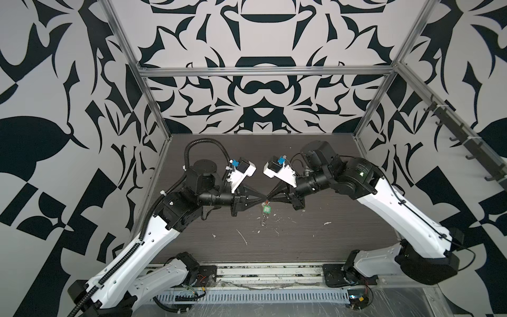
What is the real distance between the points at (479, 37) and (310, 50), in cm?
52.9
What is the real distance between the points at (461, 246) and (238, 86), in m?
0.97
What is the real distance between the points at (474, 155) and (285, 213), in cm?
65.8
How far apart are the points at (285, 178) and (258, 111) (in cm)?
71.4
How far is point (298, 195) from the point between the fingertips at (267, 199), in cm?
10.1
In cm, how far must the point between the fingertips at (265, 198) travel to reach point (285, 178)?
10.5
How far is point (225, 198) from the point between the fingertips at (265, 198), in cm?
12.1
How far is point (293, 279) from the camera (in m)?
0.75
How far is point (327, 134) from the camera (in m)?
1.26
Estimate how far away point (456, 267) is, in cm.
37.1
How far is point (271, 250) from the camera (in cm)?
81.7
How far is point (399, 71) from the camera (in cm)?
89.3
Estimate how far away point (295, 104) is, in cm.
111.2
